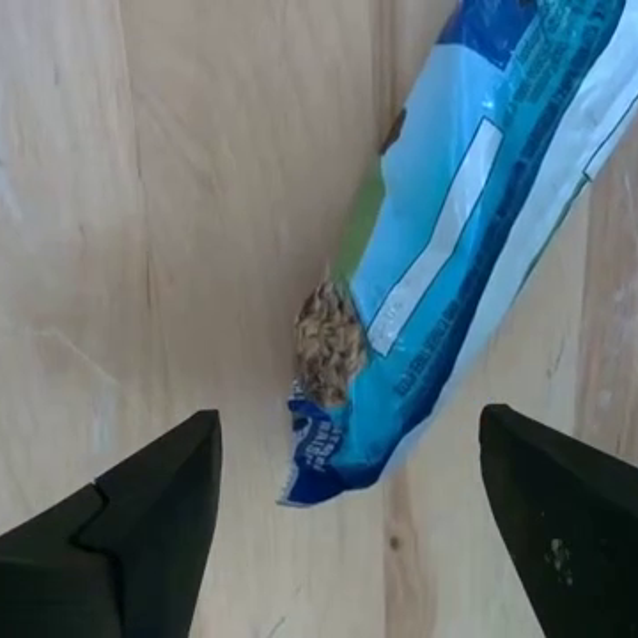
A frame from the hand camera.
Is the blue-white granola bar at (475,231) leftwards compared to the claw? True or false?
False
